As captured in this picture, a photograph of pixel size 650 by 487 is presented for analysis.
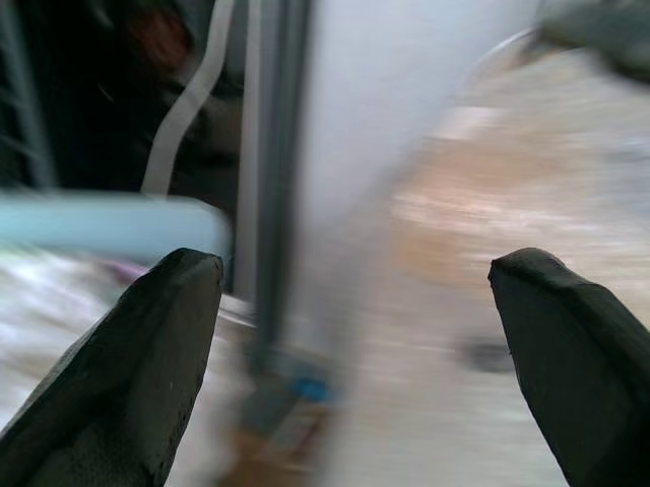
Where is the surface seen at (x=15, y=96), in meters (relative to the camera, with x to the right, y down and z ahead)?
(-0.777, -0.358, 1.038)

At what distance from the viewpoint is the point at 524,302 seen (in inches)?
3.38

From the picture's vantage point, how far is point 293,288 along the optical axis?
84.1cm

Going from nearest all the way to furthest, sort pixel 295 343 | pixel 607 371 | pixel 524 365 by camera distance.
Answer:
pixel 607 371
pixel 524 365
pixel 295 343

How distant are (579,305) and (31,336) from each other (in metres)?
0.396

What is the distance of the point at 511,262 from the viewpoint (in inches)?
3.86

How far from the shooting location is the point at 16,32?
971mm

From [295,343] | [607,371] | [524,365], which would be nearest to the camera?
[607,371]

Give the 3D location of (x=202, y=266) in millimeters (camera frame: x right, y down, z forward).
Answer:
(-26, 6, 89)

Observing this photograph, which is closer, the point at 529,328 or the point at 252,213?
the point at 529,328

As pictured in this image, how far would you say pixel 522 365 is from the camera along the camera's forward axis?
0.090 meters

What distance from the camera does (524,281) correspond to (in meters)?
0.087

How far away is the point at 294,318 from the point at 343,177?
32.2cm

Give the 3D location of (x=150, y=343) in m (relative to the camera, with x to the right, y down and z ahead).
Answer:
(-0.027, 0.016, 0.063)

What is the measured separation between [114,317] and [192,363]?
20 millimetres

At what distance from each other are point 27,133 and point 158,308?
4.256ft

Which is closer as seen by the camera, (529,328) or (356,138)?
(529,328)

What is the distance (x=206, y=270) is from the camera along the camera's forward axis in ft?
0.299

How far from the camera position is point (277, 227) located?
34.12 inches

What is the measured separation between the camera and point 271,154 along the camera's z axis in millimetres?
822

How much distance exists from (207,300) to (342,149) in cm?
81.9

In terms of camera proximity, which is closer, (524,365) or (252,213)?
(524,365)

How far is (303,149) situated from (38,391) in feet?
2.789
